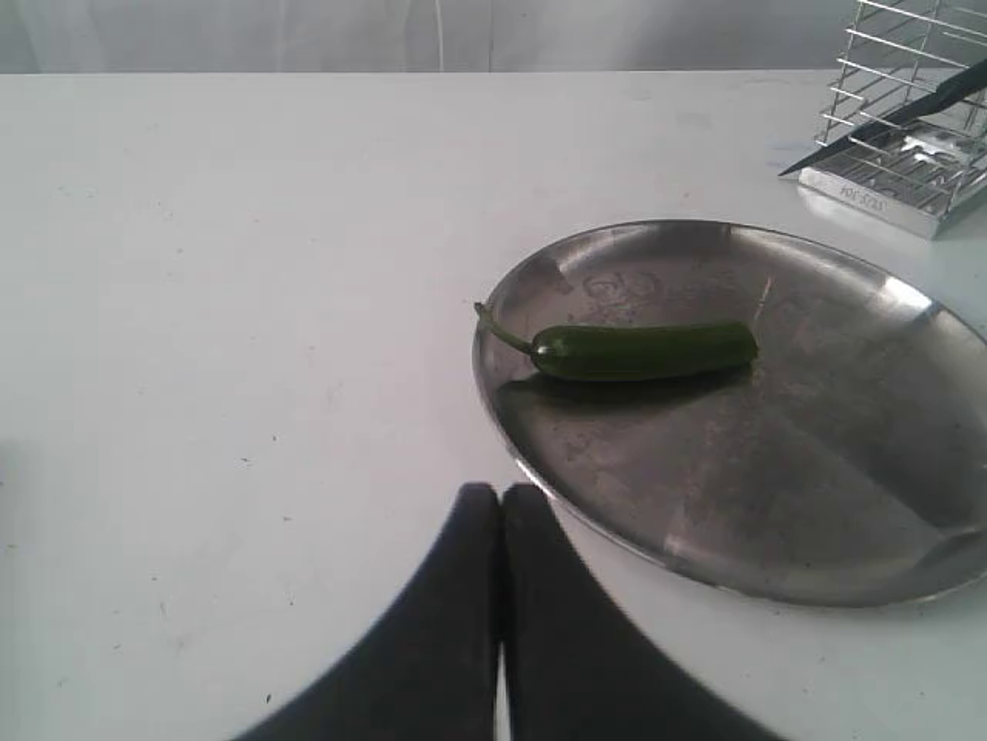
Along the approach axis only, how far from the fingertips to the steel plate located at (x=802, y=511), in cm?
16.6 centimeters

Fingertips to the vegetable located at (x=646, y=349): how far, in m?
0.250 meters

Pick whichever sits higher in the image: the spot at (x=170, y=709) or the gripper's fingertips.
the gripper's fingertips

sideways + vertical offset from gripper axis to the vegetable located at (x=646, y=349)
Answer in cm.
right 7.2 centimeters, then down 5.9 centimeters

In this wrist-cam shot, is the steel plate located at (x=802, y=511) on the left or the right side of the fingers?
right

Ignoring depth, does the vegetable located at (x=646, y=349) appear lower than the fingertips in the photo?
no

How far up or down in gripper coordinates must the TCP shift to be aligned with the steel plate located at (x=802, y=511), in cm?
down 10.4 centimeters

